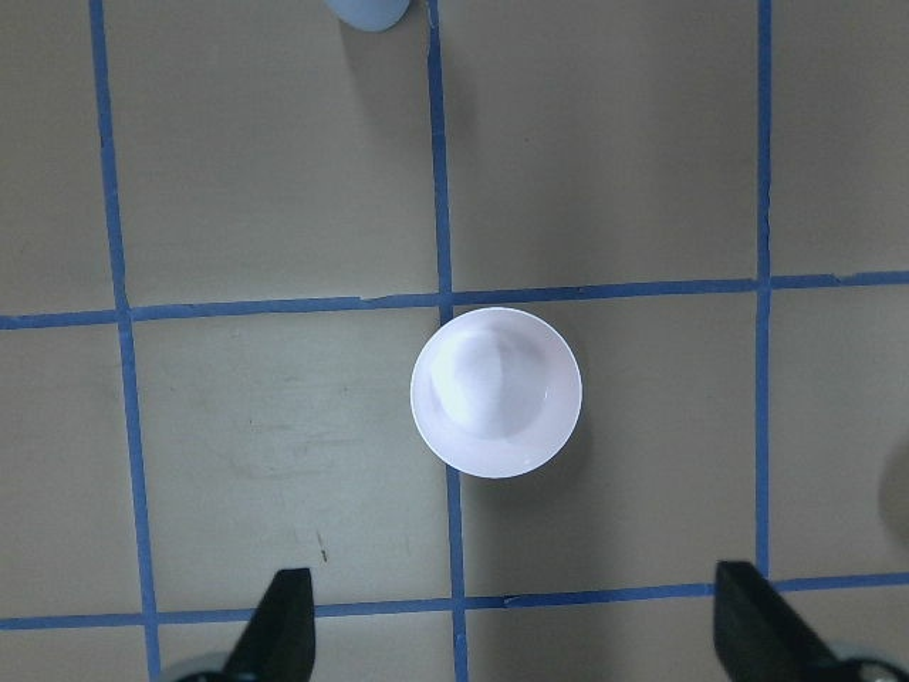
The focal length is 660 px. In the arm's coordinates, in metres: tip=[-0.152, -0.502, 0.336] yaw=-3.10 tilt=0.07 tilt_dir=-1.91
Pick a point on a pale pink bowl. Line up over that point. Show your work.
Pale pink bowl: pixel (496, 392)
Going straight down, the gripper lands at: (466, 398)
Error right in the image ~ 0.022 m
Error up in the image ~ 0.004 m
Image right, in the arm's axes = (cos(yaw), sin(yaw)) = (cos(-3.10), sin(-3.10)) = (-0.999, -0.042)
Image up, in the arm's axes = (-sin(yaw), cos(yaw)) = (0.042, -0.999)
Move = error right * image right + error up * image up = 0.022 * (-0.999, -0.042) + 0.004 * (0.042, -0.999) = (-0.022, -0.005) m
Target = tip + move = (-0.152, -0.502) + (-0.022, -0.005) = (-0.174, -0.507) m
Length of the move = sqrt((-0.022)**2 + (-0.005)**2) = 0.023 m
Lined up before the move (within 0.02 m)? 0.023 >= 0.02, so no
